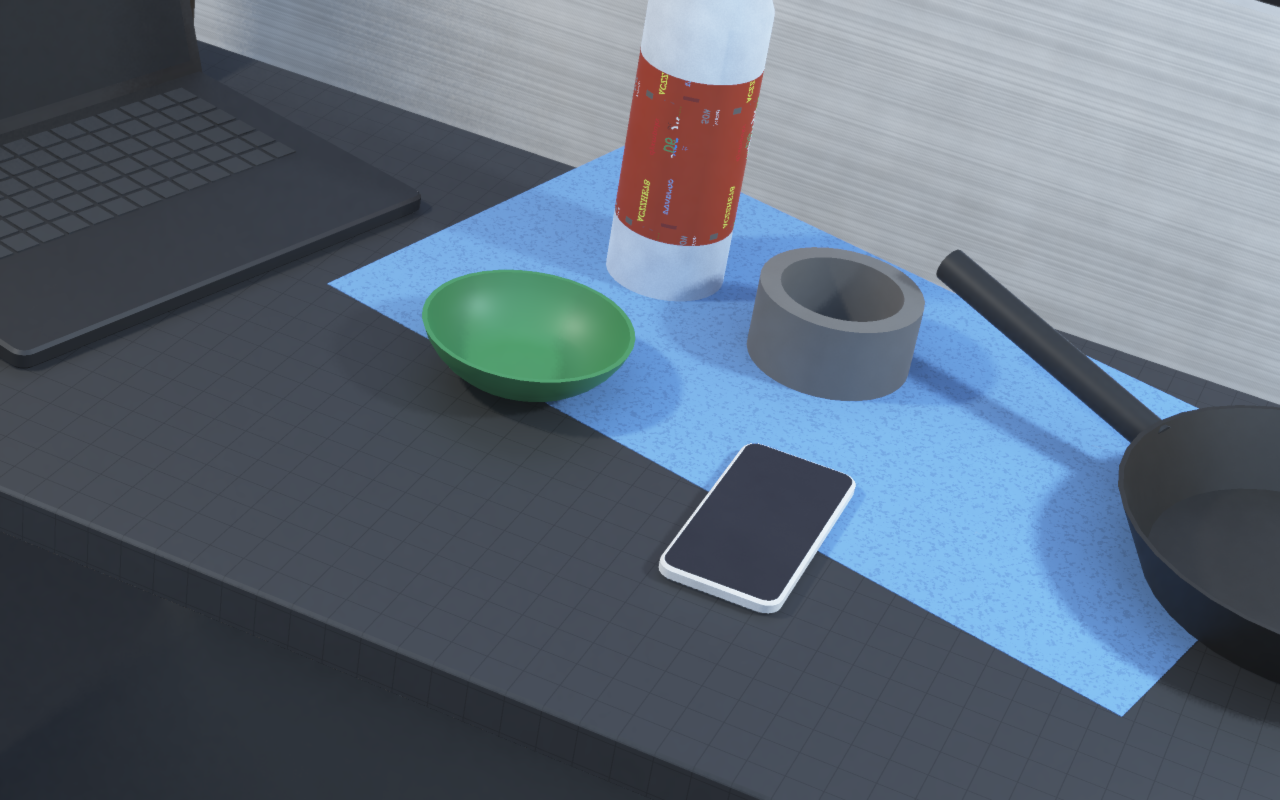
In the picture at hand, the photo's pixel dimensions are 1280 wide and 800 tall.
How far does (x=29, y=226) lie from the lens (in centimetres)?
143.7

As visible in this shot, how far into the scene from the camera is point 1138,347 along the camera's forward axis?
75.65 inches

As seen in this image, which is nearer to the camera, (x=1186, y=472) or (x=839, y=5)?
(x=1186, y=472)

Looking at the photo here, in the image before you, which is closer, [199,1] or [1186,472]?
[1186,472]

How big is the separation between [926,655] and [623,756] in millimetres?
182

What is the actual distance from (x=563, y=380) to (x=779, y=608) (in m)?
0.191

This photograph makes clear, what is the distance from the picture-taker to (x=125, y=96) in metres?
1.600

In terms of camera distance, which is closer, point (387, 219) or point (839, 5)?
point (387, 219)

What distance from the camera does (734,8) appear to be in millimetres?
1402

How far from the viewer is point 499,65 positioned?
2.044m

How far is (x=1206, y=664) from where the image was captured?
4.143ft

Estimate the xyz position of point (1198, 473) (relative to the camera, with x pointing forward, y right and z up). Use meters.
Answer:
(1.394, 0.325, -0.043)

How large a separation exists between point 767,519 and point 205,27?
3.429ft

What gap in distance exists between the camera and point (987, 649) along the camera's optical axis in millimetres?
1245

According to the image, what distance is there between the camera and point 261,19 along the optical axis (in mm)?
2121

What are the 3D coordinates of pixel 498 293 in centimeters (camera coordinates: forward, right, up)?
(143.2, -8.5, 6.4)

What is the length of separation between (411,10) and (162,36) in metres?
0.463
